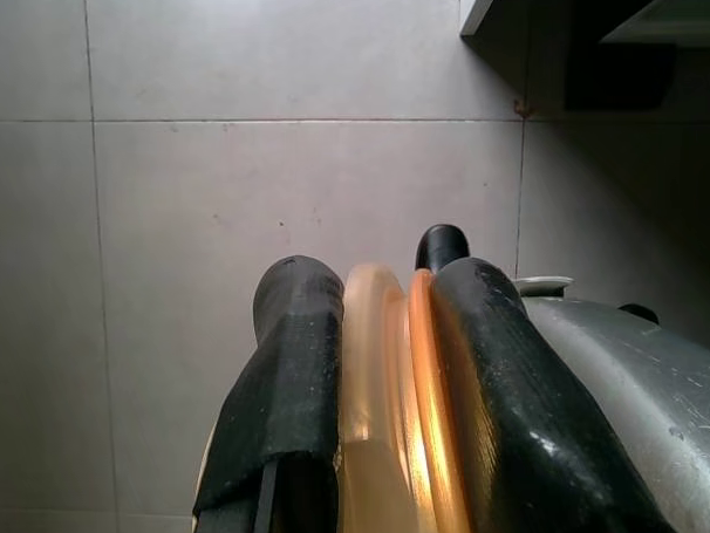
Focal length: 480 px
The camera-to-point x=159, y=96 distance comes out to 66 cm.
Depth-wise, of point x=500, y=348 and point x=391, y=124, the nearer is point x=500, y=348.
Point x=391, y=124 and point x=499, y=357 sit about 61 cm from each other.
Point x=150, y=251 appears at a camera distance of 69 cm.
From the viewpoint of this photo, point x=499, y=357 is 7 cm away.
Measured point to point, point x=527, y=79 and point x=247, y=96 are 38 cm apart.
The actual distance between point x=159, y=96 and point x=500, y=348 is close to 70 cm.
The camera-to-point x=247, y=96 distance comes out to 65 cm.
